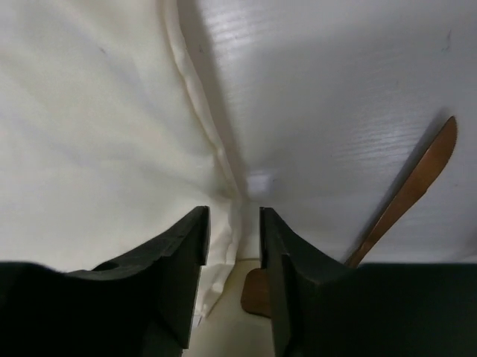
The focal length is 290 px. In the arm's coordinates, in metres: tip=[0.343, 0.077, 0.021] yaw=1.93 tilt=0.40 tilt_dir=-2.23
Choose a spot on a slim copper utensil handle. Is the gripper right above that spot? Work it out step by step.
Slim copper utensil handle: at (436, 156)
Going straight down, the gripper lands at: (236, 207)
Gap right in the picture ≈ 0.087 m
Gap up in the picture ≈ 0.037 m
Picture right, in the arm's axes = (cos(yaw), sin(yaw)) = (cos(1.93), sin(1.93)) = (-0.352, 0.936)
Picture up, in the arm's axes = (-sin(yaw), cos(yaw)) = (-0.936, -0.352)
Move = gap right · picture right + gap up · picture up = 0.087 · (-0.352, 0.936) + 0.037 · (-0.936, -0.352) = (-0.065, 0.068) m
Goal = tip + move = (0.343, 0.077) + (-0.065, 0.068) = (0.278, 0.145) m
Length of the move = √((-0.065)² + 0.068²) = 0.094 m
Lined up (within 0.02 m)? 0.094 ≥ 0.02, so no
